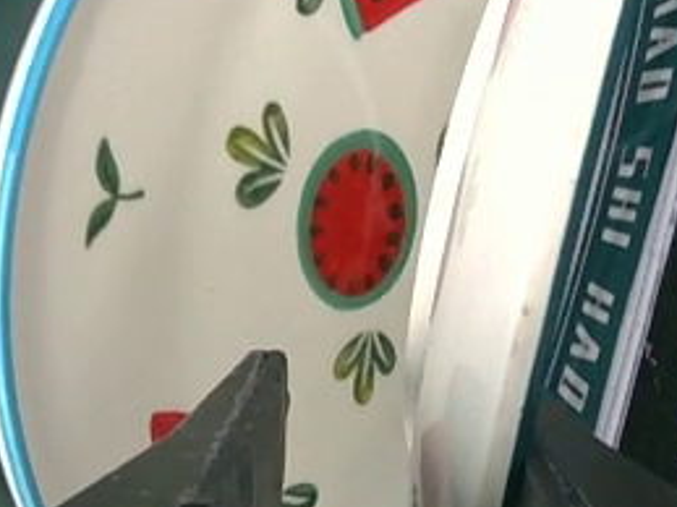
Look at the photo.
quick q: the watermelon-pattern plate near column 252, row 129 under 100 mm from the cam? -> No.
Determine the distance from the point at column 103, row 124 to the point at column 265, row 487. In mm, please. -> They're about 79 mm apart.
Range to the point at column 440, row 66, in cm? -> About 24.9 cm from the camera.
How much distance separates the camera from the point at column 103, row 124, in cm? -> Close to 17.8 cm.
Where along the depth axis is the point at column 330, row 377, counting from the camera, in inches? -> 9.3 in from the camera.
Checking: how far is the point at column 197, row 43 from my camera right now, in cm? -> Roughly 19.2 cm from the viewpoint.
